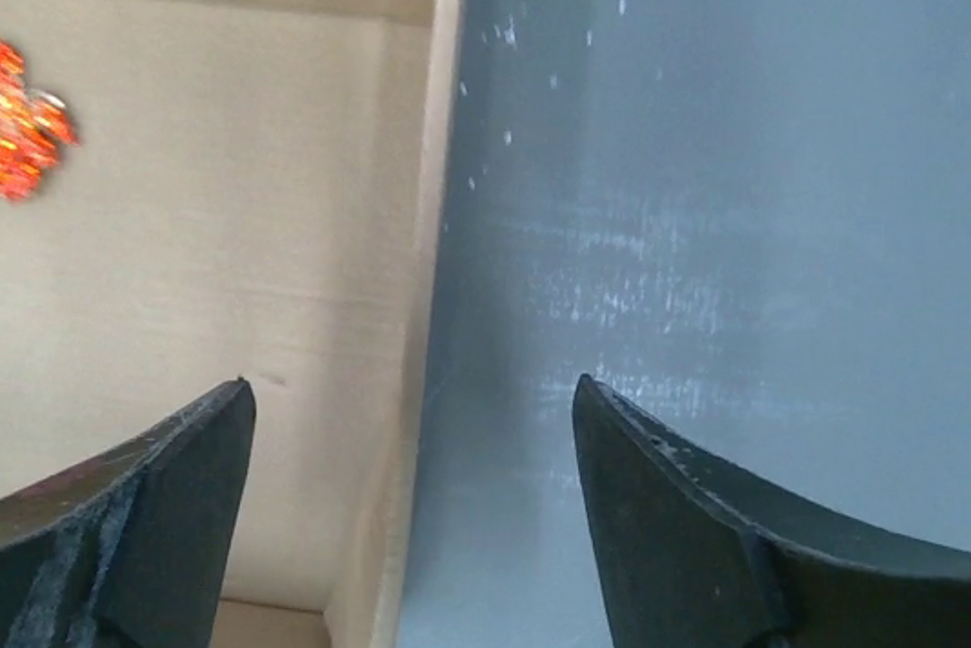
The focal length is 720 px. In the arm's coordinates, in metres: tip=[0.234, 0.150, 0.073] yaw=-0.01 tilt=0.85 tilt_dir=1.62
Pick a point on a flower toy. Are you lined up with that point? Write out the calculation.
Flower toy: at (4, 130)
Going straight down, the gripper lands at: (415, 391)
Gap right in the image ≈ -0.126 m
Gap up in the image ≈ 0.067 m
Image right, in the arm's axes = (cos(yaw), sin(yaw)) = (cos(-0.01), sin(-0.01)) = (1.000, -0.010)
Image up, in the arm's axes = (-sin(yaw), cos(yaw)) = (0.010, 1.000)
Move = gap right · image right + gap up · image up = -0.126 · (1.000, -0.010) + 0.067 · (0.010, 1.000) = (-0.125, 0.068) m
Goal = tip + move = (0.234, 0.150) + (-0.125, 0.068) = (0.109, 0.218) m
Length of the move = √((-0.125)² + 0.068²) = 0.142 m
Lined up (within 0.02 m)? 0.142 ≥ 0.02, so no
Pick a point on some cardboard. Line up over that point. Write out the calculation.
Cardboard: at (239, 20)
Going straight down, the gripper lands at: (415, 391)
Gap right in the image ≈ -0.056 m
Gap up in the image ≈ 0.099 m
Image right, in the arm's axes = (cos(yaw), sin(yaw)) = (cos(-0.01), sin(-0.01)) = (1.000, -0.010)
Image up, in the arm's axes = (-sin(yaw), cos(yaw)) = (0.010, 1.000)
Move = gap right · image right + gap up · image up = -0.056 · (1.000, -0.010) + 0.099 · (0.010, 1.000) = (-0.055, 0.100) m
Goal = tip + move = (0.234, 0.150) + (-0.055, 0.100) = (0.179, 0.250) m
Length of the move = √((-0.055)² + 0.100²) = 0.114 m
Lined up before the move (within 0.02 m)? 0.114 ≥ 0.02, so no
